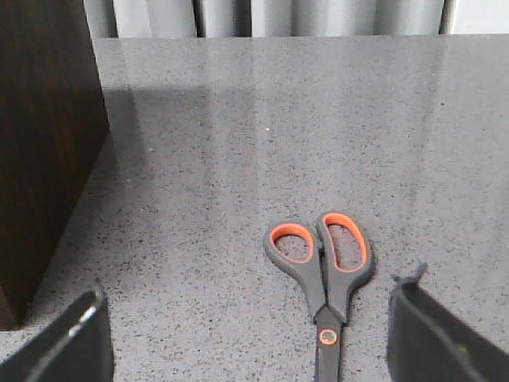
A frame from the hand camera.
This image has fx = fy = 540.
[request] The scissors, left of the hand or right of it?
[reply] right
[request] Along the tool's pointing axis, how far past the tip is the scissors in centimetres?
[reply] 21.9
